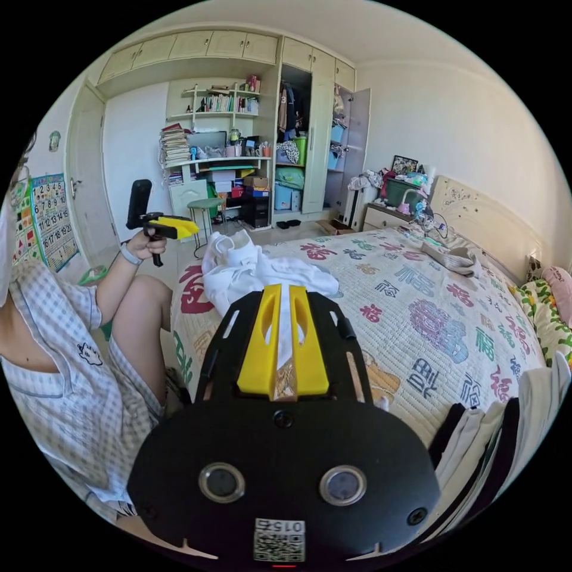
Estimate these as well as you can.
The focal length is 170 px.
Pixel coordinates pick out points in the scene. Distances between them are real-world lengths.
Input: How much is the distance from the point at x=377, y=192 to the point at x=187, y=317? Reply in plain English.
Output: About 249 cm.
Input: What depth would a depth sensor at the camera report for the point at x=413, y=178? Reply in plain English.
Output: I'd say 138 cm.
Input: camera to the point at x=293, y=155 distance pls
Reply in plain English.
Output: It's roughly 197 cm from the lens.
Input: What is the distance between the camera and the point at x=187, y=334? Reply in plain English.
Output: I'd say 31 cm.
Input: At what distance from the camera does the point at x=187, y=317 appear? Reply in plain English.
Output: Its depth is about 33 cm.
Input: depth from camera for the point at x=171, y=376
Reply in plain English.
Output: Estimated at 60 cm.
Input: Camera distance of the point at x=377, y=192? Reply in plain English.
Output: I'd say 182 cm.
